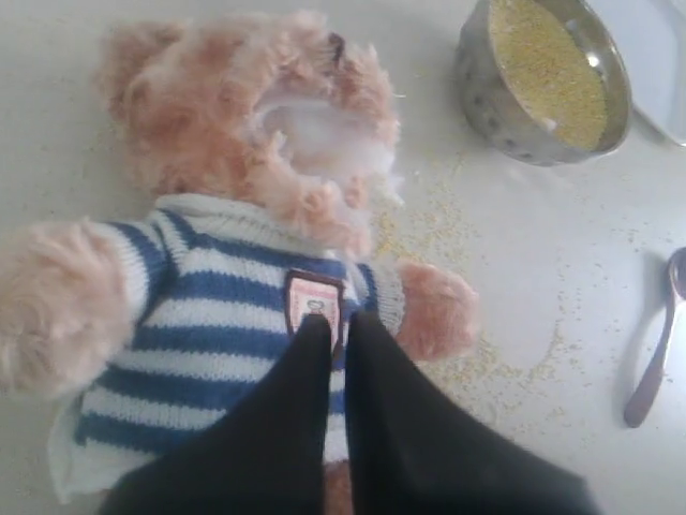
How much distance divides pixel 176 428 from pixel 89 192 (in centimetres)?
13.9

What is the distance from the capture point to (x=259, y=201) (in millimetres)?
199

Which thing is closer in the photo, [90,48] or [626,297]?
[90,48]

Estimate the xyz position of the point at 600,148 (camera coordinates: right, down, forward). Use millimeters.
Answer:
(183, -60, 375)

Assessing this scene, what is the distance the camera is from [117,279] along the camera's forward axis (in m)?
0.154

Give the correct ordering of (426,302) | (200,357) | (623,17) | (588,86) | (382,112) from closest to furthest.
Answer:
1. (200,357)
2. (382,112)
3. (426,302)
4. (588,86)
5. (623,17)

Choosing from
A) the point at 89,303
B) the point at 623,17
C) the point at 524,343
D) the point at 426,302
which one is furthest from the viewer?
the point at 623,17

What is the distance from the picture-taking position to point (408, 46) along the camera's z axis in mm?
395

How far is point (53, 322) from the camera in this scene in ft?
0.446

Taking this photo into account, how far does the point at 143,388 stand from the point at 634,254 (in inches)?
16.75

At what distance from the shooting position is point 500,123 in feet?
1.159

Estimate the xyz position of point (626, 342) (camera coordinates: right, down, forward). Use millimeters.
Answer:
(224, 85, 418)

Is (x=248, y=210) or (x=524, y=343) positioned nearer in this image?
(x=248, y=210)

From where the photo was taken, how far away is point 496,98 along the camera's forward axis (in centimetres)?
34.4

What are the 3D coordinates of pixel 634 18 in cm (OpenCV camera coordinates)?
(31.5, -23.1, 57.3)

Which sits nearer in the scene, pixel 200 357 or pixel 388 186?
pixel 200 357

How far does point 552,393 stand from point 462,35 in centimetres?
25.4

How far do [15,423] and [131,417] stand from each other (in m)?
0.082

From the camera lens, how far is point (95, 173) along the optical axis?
0.858 feet

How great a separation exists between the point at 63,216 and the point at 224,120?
0.102 m

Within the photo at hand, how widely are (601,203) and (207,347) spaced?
1.288ft

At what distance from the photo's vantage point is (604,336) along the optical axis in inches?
16.03

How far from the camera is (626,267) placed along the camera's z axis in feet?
1.462
